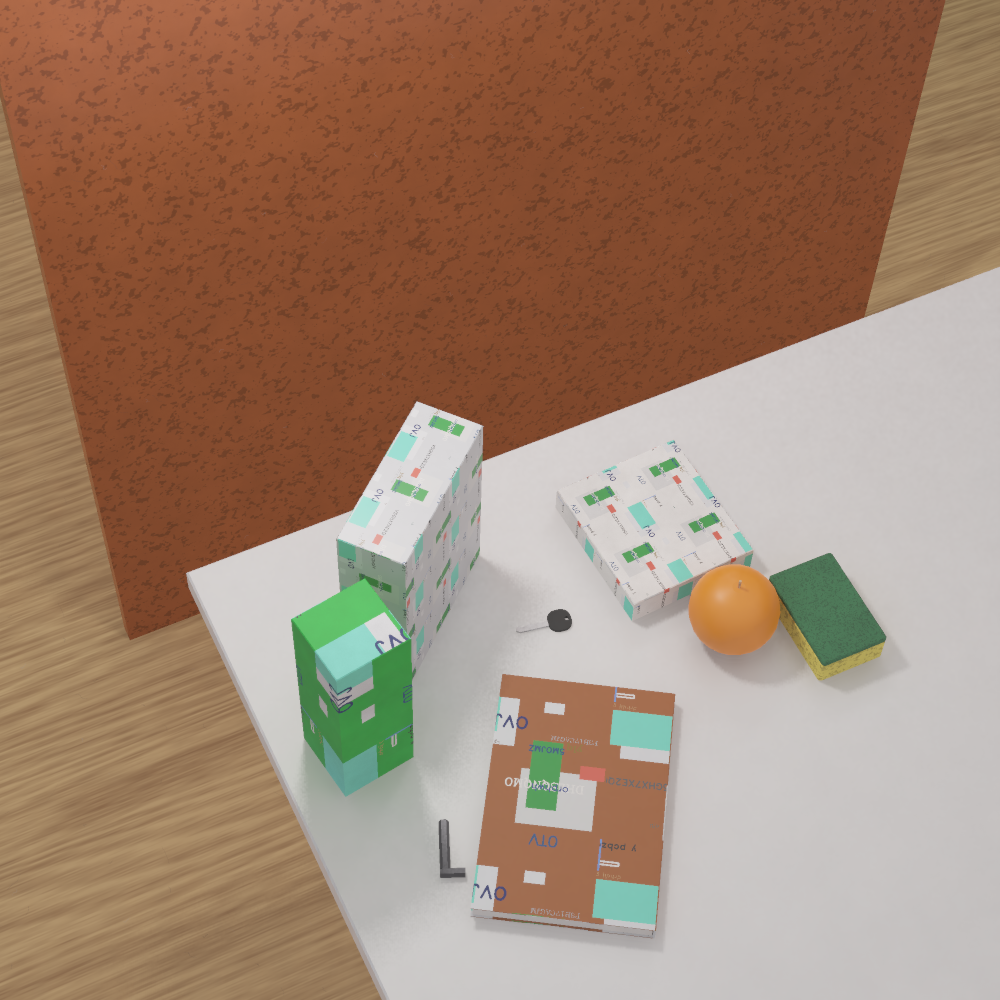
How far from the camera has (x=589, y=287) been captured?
2.507 metres

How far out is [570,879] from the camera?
1.780 meters

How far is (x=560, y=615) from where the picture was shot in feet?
6.376

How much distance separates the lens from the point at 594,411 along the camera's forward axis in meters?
2.723

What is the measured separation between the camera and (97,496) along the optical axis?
2392mm

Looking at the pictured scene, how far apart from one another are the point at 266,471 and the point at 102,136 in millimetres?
617

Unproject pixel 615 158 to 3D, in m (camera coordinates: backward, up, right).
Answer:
(-2.340, 0.375, 0.127)

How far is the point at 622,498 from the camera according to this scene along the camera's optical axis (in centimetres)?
198.6

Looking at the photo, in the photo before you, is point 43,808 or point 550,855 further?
point 43,808

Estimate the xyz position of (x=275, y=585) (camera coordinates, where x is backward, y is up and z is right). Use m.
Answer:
(-1.958, -0.079, -0.206)

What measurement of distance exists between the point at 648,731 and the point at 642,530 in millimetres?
203

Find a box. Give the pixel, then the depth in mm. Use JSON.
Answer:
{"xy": [651, 528], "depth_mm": 1968}

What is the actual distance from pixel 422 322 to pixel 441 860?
2.614 feet

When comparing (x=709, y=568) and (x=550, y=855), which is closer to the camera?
(x=550, y=855)

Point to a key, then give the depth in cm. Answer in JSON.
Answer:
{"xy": [552, 622], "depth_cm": 193.9}

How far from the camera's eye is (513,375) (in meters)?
2.578

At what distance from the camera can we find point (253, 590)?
1.955 meters

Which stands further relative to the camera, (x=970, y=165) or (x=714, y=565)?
(x=970, y=165)

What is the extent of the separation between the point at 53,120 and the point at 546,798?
2.471 ft
